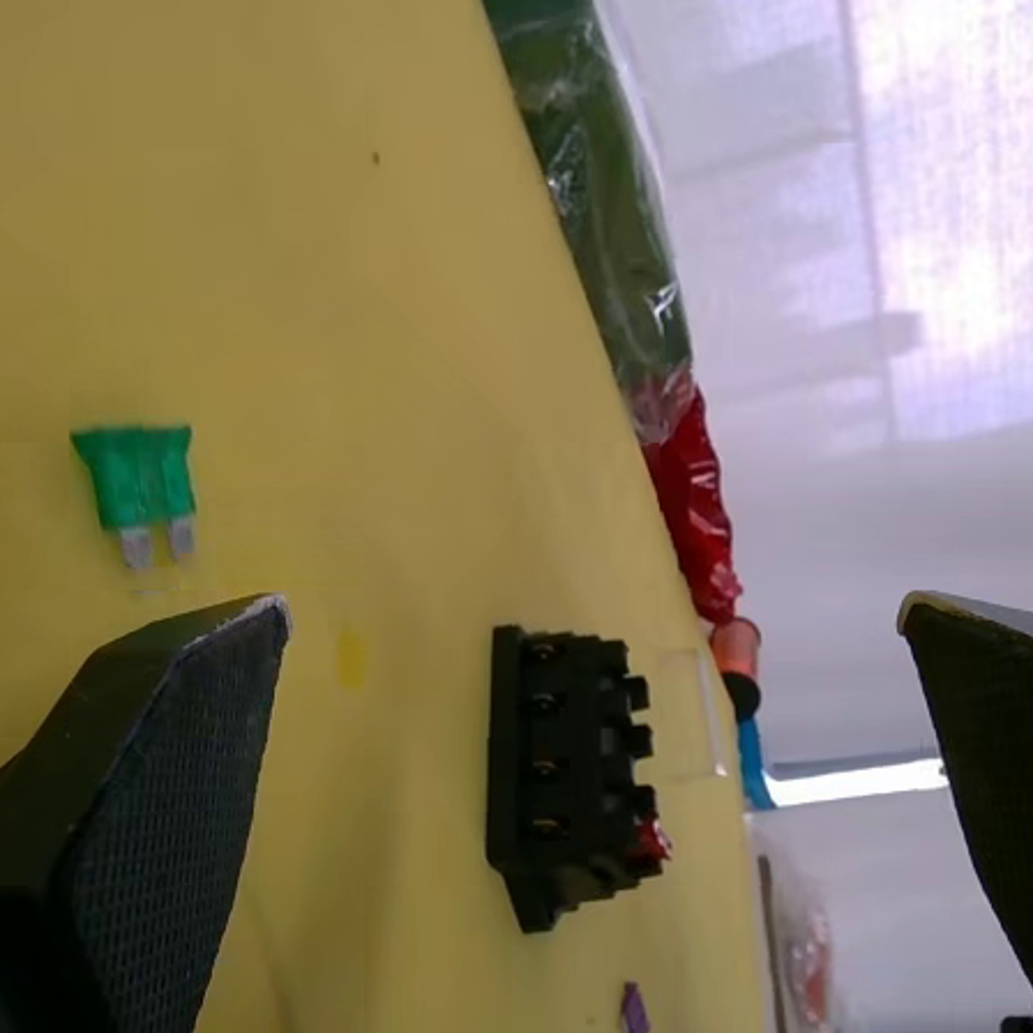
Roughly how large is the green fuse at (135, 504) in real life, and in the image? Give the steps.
Actual size: about 1.9 cm
Opposite edges: (130, 427), (140, 567)
Apparent size = sqrt((140 - 130)^2 + (567 - 427)^2) = 140 px
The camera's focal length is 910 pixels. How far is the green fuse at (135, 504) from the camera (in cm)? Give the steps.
Depth = focal length * actual size / apparent size = 910 * 1.9 / 140 = 12.3 cm
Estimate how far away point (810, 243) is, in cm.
87.7
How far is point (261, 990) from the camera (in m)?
0.119
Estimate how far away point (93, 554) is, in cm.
11.0
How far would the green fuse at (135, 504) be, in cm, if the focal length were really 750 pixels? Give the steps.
Depth = focal length * actual size / apparent size = 750 * 1.9 / 140 = 10.2 cm
